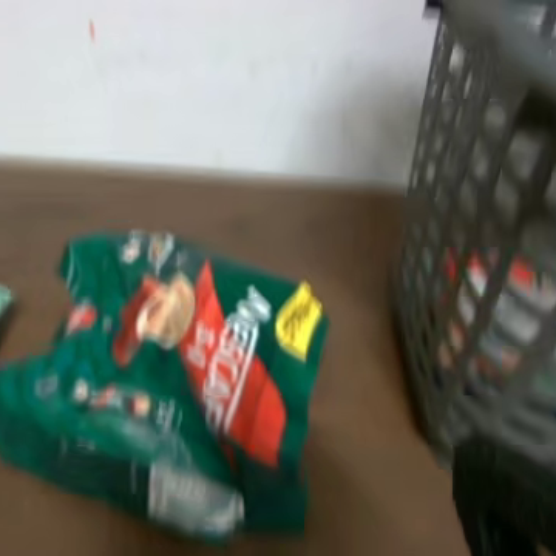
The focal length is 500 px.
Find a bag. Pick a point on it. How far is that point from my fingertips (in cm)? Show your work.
Where the fingertips would meet: at (204, 456), depth ≈ 9.5 cm
Bag: at (173, 371), depth ≈ 30.9 cm
Ahead = object depth − fingertip depth = 30.9 − 9.5 = 21.4 cm
Right of the fingertips ≈ -2.1 cm
Down from the fingertips ≈ 2.3 cm
Straight-line distance = √(ahead² + right² + down²) = √(21.4² + (-2.1)² + 2.3²) = 21.6 cm
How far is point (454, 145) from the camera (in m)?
0.285
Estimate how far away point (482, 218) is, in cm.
24.8
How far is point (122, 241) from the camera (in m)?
0.392
